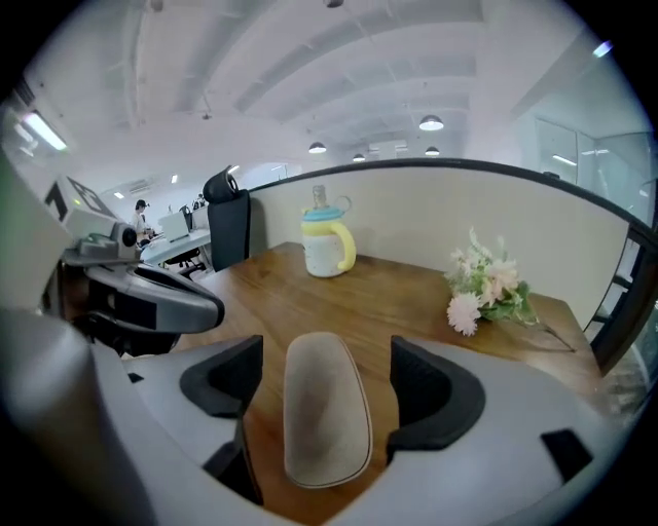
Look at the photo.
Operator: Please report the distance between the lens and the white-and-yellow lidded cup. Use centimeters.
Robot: Along the camera's viewing axis, the white-and-yellow lidded cup is 34.5cm out.
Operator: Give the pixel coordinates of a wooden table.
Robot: column 269, row 299
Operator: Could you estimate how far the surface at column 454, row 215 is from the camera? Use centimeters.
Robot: The surface at column 454, row 215 lies at roughly 30.1cm from the camera.
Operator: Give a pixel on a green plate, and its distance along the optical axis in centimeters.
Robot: I don't see a green plate.
